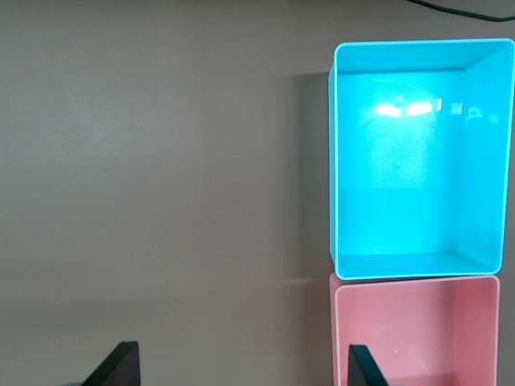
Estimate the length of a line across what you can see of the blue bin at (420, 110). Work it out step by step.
Actual size ≈ 31.8 cm
Edge pixels: (422, 42), (424, 276)
Size in pixels = √((424 - 422)² + (276 - 42)²) = 234 px
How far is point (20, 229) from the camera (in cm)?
59.2
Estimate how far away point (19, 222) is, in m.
0.59
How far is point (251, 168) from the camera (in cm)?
58.2
